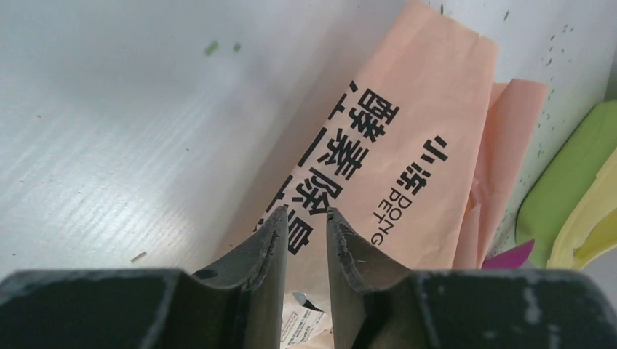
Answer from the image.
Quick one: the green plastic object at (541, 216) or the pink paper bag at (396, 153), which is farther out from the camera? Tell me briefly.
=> The green plastic object.
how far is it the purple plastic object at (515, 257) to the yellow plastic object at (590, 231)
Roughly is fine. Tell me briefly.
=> Estimated: 117 mm.
